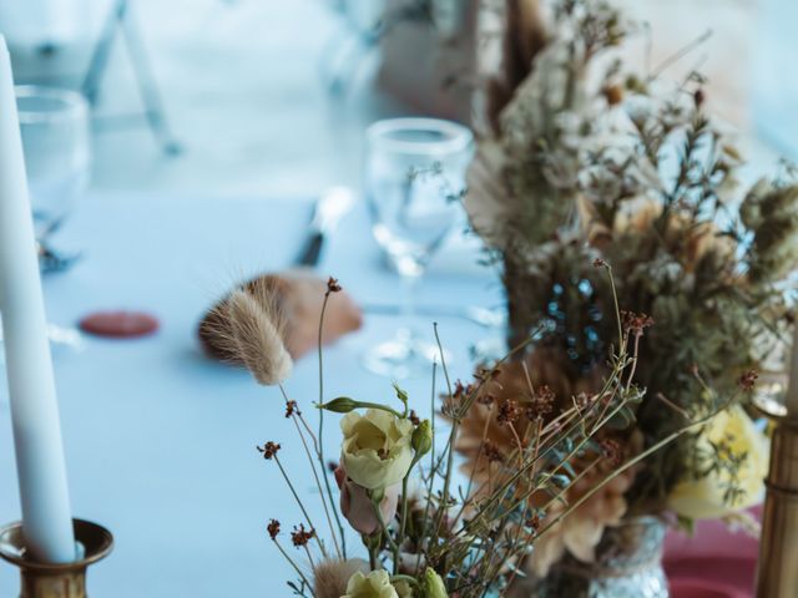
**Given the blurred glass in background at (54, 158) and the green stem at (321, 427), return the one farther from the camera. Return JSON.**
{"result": "blurred glass in background"}

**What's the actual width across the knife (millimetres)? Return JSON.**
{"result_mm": 19}

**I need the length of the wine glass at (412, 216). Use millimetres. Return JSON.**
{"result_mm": 163}

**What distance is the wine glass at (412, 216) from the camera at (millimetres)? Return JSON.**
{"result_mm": 1173}

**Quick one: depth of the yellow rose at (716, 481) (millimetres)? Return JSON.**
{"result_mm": 912}

